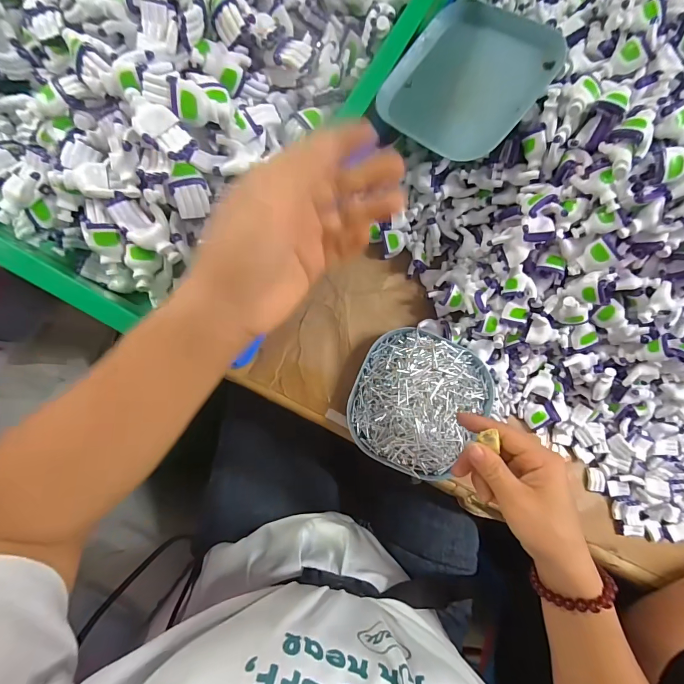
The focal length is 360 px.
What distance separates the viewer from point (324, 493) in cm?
51.1

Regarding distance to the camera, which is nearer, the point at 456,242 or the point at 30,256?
the point at 30,256

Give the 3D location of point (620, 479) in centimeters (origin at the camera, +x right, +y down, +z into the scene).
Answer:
(31.7, 15.6, 38.8)

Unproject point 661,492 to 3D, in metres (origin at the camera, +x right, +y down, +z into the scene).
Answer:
(0.350, 0.165, 0.371)

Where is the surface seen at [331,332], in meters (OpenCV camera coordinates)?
(-0.010, -0.011, 0.410)

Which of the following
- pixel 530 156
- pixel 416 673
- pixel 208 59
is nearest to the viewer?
pixel 416 673

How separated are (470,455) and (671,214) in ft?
0.874

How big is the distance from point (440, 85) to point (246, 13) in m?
0.190

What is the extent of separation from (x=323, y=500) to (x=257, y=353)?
0.243 meters

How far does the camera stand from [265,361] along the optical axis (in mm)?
403

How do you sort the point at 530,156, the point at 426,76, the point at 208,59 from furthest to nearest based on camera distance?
1. the point at 426,76
2. the point at 530,156
3. the point at 208,59

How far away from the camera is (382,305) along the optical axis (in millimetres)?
417

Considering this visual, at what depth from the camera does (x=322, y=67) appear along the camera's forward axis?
31.5 centimetres

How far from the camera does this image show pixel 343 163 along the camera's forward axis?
0.208m

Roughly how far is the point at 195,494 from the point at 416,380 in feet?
1.210

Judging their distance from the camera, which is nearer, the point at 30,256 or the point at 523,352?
the point at 30,256

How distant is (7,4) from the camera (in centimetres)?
33.8

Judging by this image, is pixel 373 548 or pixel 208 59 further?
pixel 373 548

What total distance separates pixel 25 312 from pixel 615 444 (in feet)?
2.242

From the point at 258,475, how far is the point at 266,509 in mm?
43

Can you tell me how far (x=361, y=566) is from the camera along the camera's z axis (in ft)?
1.189

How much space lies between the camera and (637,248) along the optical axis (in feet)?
1.014

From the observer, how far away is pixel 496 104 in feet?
1.104
